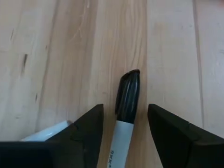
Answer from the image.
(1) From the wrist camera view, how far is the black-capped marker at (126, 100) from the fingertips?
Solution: 2cm
